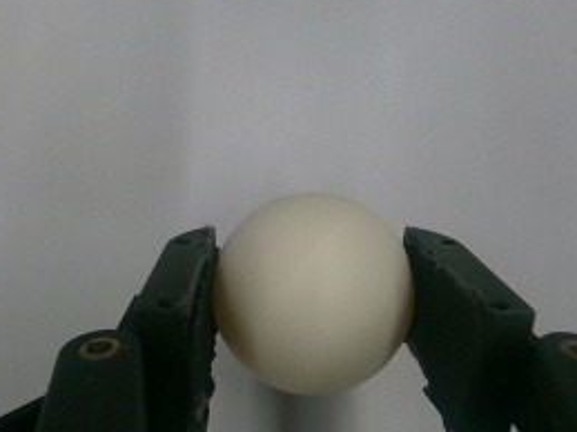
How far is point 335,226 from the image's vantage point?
0.272 feet

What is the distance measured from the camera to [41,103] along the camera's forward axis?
148 mm

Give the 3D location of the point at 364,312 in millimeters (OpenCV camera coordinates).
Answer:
(12, 16, 78)

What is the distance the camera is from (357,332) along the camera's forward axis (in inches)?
3.05

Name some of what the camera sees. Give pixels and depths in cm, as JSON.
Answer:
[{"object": "cream-white ball", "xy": [313, 292], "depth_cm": 7.6}]

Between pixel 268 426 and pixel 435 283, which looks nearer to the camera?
pixel 435 283

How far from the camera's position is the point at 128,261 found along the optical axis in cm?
13.8

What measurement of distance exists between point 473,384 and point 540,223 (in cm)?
8.8

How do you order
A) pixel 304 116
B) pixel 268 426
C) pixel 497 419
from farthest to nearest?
1. pixel 304 116
2. pixel 268 426
3. pixel 497 419

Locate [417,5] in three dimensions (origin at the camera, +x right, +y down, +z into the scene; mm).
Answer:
(41, -67, 159)

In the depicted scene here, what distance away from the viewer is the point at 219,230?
0.14 m

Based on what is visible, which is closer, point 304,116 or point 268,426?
point 268,426

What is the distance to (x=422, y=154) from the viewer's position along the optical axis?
14.7 cm

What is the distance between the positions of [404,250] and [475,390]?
27 mm

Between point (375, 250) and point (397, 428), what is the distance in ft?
0.23

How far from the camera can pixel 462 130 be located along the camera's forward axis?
149 millimetres

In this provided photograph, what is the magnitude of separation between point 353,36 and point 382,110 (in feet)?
0.09

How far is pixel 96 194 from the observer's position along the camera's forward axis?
0.14 m
